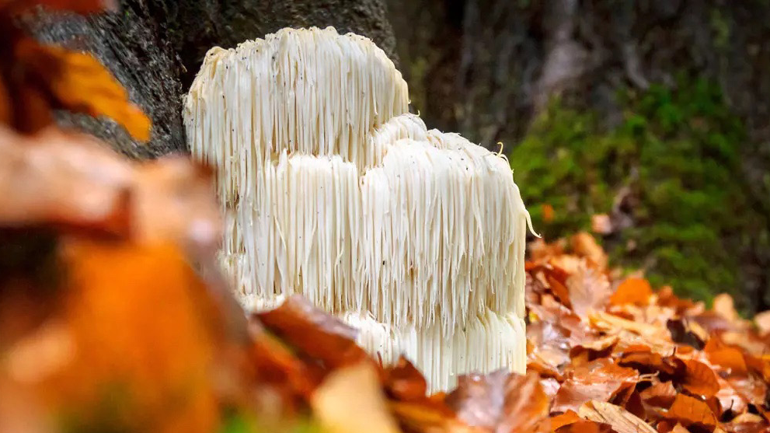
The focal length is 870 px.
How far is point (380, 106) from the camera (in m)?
0.541
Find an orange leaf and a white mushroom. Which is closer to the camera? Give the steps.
Orange leaf: at (81, 85), depth ≈ 30.0 cm
White mushroom: at (360, 204), depth ≈ 51.2 cm
Depths: 30.0 < 51.2
Closer: orange leaf
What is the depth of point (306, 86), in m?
0.520
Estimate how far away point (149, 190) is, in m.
0.251
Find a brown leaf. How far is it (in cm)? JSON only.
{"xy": [68, 187], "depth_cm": 24.1}
